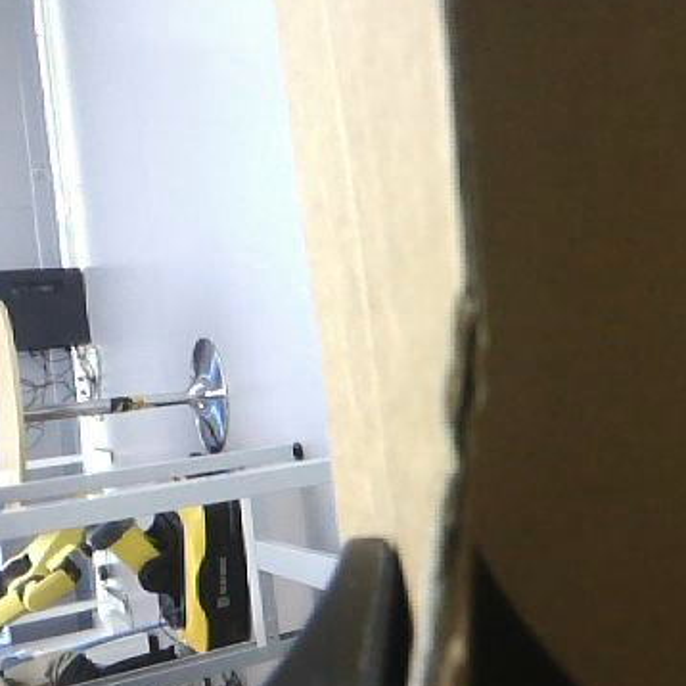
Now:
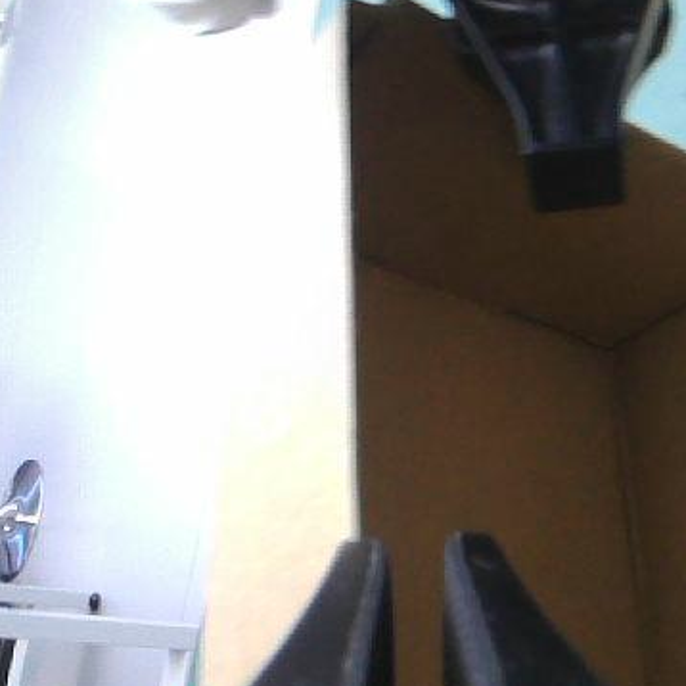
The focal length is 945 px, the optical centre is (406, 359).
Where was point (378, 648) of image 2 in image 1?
on the gripper
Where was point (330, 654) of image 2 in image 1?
on the gripper
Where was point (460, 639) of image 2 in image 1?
on the gripper
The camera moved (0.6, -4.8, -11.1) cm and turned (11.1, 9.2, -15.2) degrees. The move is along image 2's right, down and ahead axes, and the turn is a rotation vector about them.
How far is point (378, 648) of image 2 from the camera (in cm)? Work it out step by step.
Match in image 1: it moves with the camera, so can't triangulate
Depth ≈ 9.5 cm
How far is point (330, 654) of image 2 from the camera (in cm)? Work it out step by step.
Match in image 1: it moves with the camera, so can't triangulate
Depth ≈ 8.8 cm
